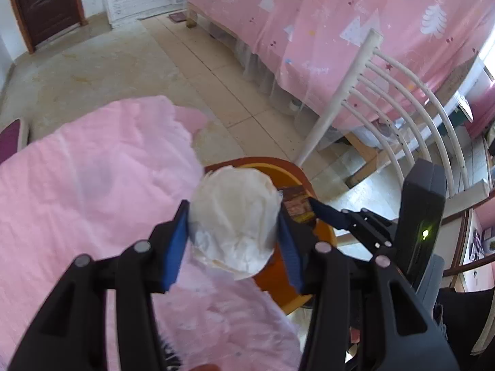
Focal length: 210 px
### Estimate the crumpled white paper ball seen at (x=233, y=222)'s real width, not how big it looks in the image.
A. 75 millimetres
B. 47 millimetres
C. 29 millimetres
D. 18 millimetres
B.

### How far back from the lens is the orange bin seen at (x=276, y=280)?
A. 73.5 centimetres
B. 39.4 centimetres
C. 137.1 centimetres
B.

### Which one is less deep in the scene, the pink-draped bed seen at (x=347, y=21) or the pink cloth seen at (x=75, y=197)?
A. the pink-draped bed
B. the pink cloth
B.

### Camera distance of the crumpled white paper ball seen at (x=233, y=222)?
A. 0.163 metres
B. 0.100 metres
B.

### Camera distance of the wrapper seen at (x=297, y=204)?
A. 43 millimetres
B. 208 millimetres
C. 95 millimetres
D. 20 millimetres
B.

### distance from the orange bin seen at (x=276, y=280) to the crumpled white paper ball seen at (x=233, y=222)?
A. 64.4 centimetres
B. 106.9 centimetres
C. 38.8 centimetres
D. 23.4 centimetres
C.

